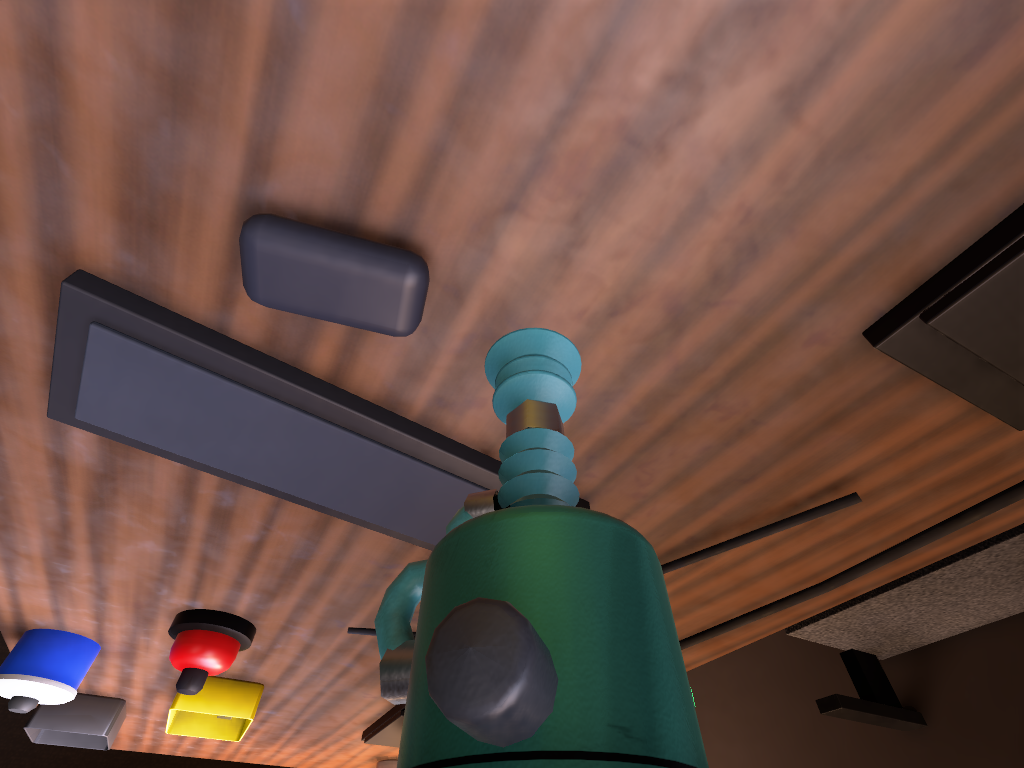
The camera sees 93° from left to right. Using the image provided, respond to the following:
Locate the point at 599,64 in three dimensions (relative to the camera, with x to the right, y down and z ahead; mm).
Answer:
(43, -156, 236)

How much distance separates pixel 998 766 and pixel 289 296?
1.72 metres

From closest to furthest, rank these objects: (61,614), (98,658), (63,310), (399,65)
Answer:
(399,65) → (63,310) → (61,614) → (98,658)

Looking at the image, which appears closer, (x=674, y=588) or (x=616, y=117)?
(x=616, y=117)

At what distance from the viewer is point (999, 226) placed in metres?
0.29

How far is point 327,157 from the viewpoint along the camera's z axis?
0.27 metres

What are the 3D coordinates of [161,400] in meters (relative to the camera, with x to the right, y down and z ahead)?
(-0.260, 0.012, 0.358)

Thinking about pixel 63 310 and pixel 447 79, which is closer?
pixel 447 79

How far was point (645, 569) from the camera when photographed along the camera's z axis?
69 millimetres

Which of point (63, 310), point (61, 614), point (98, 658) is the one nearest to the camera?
point (63, 310)

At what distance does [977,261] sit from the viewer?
0.29 m

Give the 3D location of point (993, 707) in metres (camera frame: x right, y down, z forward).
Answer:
(1.120, 0.752, 1.123)

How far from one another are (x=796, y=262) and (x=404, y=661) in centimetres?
32.6

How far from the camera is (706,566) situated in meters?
0.57

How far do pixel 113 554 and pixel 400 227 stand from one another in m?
0.56

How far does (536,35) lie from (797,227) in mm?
186

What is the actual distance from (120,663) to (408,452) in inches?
31.30

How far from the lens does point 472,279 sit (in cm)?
31.5

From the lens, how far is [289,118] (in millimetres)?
252

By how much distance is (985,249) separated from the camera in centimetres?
28.8

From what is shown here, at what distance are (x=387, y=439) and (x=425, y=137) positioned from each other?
0.755 feet

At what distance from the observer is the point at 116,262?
30.8cm

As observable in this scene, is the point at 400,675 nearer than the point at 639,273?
Yes
